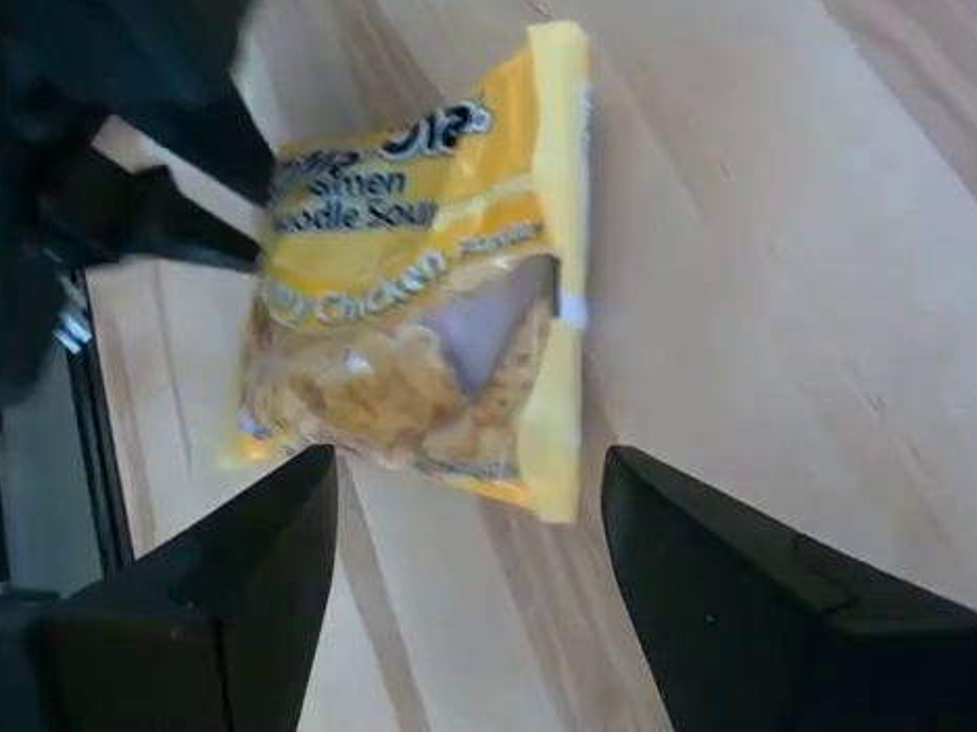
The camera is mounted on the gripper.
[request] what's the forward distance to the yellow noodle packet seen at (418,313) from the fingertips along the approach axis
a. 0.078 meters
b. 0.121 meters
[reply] a
